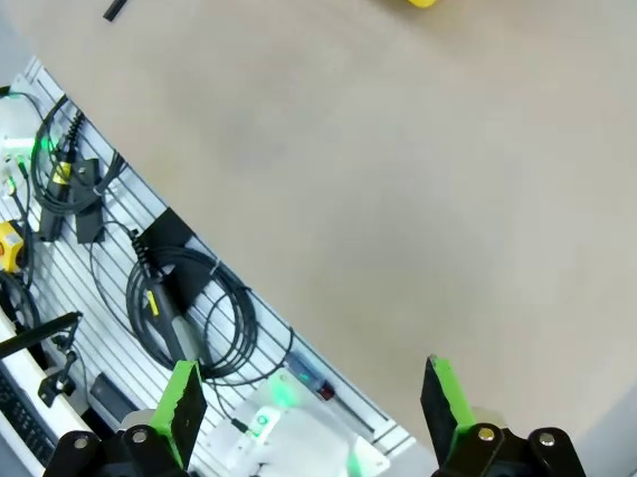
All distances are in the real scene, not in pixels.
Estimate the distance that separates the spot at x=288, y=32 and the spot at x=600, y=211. about 38.6 cm
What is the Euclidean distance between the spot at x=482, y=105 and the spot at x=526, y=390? about 31.1 cm
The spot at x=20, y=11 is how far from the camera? about 49.2 cm
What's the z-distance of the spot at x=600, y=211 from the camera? about 35.7 cm
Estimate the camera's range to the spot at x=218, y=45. about 42.4 cm
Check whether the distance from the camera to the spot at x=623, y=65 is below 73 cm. yes
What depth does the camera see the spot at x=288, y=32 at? about 40.6 cm
